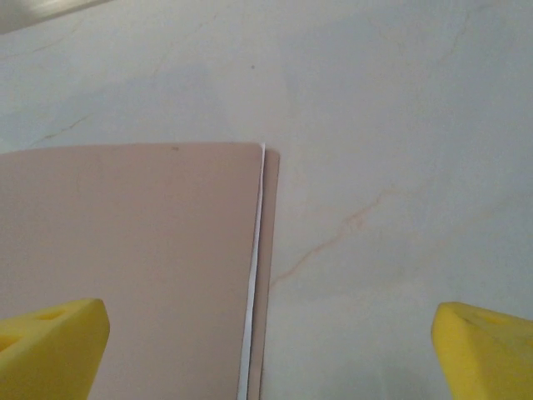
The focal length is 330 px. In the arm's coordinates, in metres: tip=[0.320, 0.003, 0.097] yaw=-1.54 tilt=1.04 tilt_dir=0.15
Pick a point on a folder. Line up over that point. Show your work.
Folder: pixel (125, 258)
Spot straight below the gripper: (302, 354)
Error right in the picture ≈ -0.113 m
Error up in the picture ≈ 0.059 m
Picture right, in the arm's axes = (cos(yaw), sin(yaw)) = (cos(-1.54), sin(-1.54)) = (0.031, -1.000)
Picture up, in the arm's axes = (-sin(yaw), cos(yaw)) = (1.000, 0.031)
Move = error right · picture right + error up · picture up = -0.113 · (0.031, -1.000) + 0.059 · (1.000, 0.031) = (0.055, 0.115) m
New position = tip + move = (0.320, 0.003) + (0.055, 0.115) = (0.375, 0.118) m
Length of the move = √(0.055² + 0.115²) = 0.127 m
Lined up before the move (within 0.02 m)? 0.127 ≥ 0.02, so no
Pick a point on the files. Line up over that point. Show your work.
Files: pixel (251, 283)
Spot straight below the gripper: (302, 354)
Error right in the picture ≈ -0.027 m
Error up in the picture ≈ 0.037 m
Picture right, in the arm's axes = (cos(yaw), sin(yaw)) = (cos(-1.54), sin(-1.54)) = (0.031, -1.000)
Picture up, in the arm's axes = (-sin(yaw), cos(yaw)) = (1.000, 0.031)
Move = error right · picture right + error up · picture up = -0.027 · (0.031, -1.000) + 0.037 · (1.000, 0.031) = (0.036, 0.028) m
New position = tip + move = (0.320, 0.003) + (0.036, 0.028) = (0.356, 0.031) m
Length of the move = √(0.036² + 0.028²) = 0.046 m
Lined up before the move (within 0.02 m)? 0.046 ≥ 0.02, so no
